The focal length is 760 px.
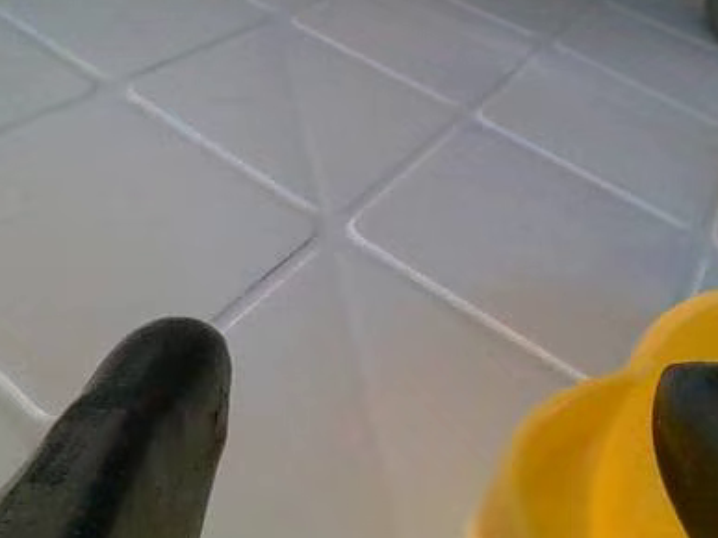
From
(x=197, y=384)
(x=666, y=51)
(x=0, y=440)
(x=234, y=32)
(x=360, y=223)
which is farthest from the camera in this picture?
(x=666, y=51)

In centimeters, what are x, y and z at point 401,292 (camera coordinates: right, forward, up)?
(1.3, 22.8, -0.7)

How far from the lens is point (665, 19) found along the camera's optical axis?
1.599ft

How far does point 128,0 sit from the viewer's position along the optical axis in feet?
1.216

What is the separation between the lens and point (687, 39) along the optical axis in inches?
18.35

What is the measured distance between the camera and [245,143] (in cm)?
28.3

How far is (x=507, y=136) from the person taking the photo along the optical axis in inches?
12.66

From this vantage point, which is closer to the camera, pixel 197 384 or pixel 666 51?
pixel 197 384

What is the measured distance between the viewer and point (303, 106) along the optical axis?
313 millimetres

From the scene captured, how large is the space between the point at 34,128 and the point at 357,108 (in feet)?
0.404

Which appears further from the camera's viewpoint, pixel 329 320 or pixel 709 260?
pixel 709 260

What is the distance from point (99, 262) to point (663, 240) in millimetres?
196

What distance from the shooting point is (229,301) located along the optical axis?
214mm

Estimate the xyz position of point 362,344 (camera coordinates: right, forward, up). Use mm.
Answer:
(1, 208, -21)

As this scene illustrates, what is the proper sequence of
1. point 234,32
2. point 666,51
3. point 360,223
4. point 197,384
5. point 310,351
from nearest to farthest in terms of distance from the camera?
point 197,384
point 310,351
point 360,223
point 234,32
point 666,51

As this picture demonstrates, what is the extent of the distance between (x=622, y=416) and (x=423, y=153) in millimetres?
191

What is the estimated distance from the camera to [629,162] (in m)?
0.322

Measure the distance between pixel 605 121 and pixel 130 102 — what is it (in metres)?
0.209

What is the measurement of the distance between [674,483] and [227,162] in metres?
0.208

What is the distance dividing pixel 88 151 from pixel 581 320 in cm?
17.3

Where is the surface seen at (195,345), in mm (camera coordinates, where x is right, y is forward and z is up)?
(-20, 94, -10)

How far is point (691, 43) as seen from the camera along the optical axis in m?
0.462
